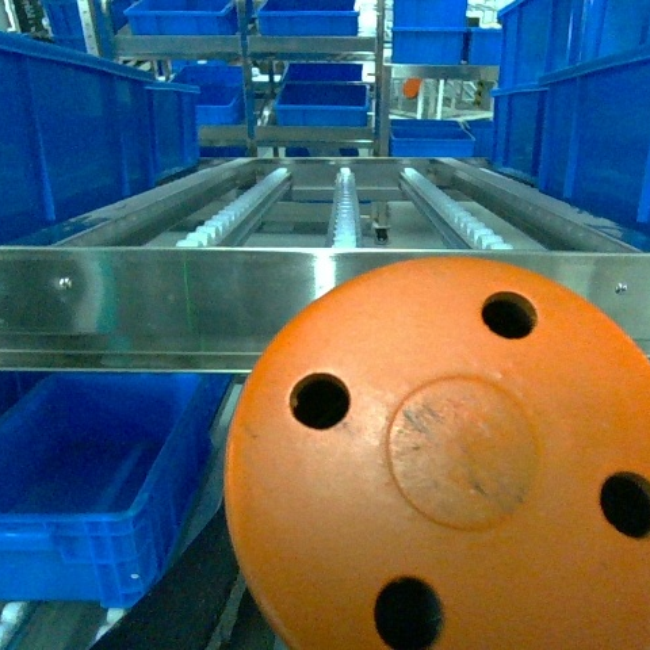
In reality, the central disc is 0.019 meters wide.
